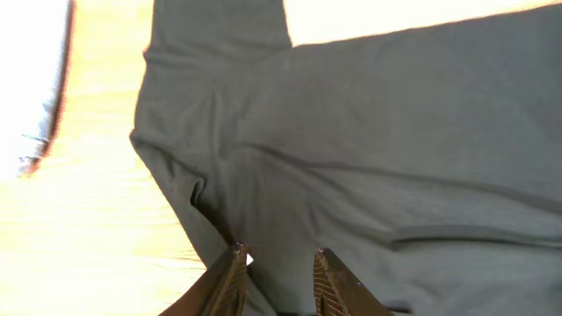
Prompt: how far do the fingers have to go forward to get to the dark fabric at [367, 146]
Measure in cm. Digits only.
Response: 23.5

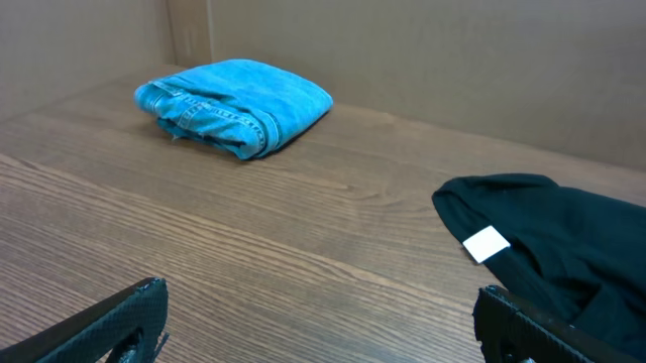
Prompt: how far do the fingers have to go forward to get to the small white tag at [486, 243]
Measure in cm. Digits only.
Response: 20.4

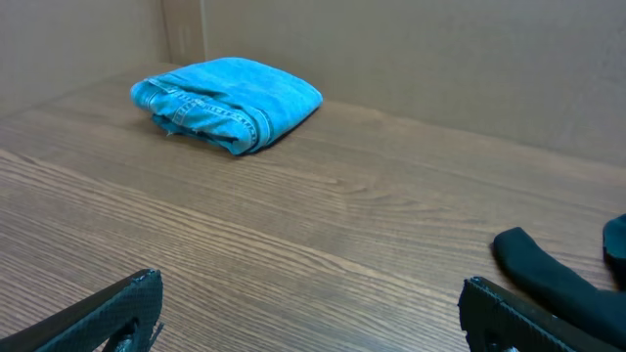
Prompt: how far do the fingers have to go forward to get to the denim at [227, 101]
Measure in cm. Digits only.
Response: 35.8

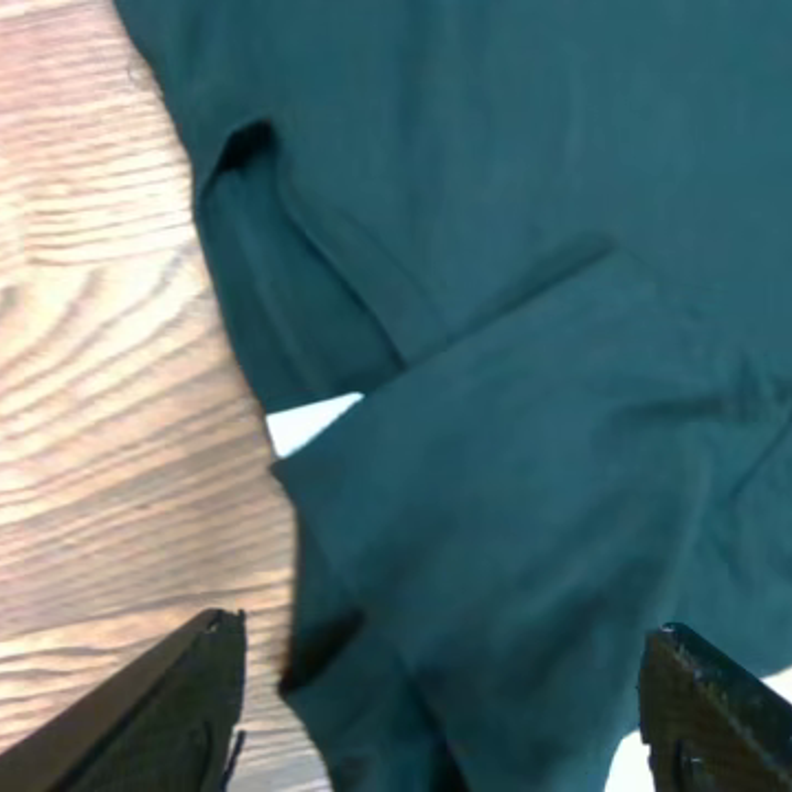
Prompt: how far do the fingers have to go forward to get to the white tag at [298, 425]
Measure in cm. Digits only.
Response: 14.7

